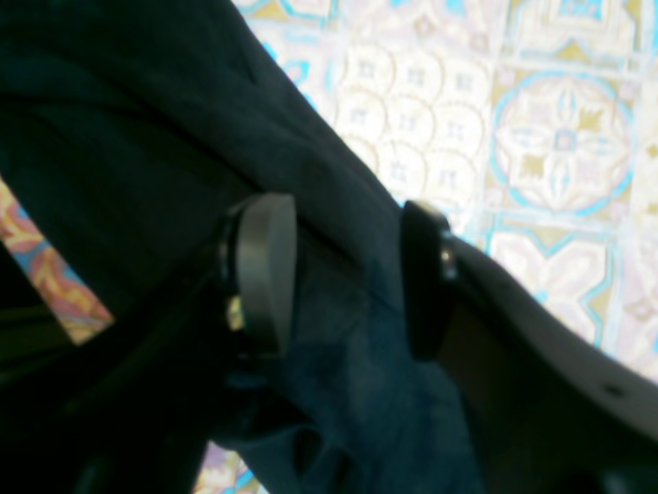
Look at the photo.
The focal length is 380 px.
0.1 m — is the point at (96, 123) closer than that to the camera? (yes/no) no
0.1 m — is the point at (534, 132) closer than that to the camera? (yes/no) no
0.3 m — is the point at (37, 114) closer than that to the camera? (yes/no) yes
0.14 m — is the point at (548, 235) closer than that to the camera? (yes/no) no
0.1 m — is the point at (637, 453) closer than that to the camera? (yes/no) yes
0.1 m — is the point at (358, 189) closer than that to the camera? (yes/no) no
